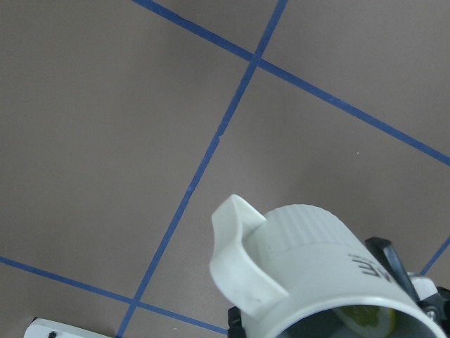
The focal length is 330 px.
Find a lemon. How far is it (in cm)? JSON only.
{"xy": [369, 320], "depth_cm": 17.1}
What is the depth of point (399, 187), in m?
0.46
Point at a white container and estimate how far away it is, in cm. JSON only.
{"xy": [290, 264], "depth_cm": 15.5}
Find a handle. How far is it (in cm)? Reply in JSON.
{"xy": [247, 286], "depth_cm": 14.1}
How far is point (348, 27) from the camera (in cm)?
38.2
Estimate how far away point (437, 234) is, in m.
0.49
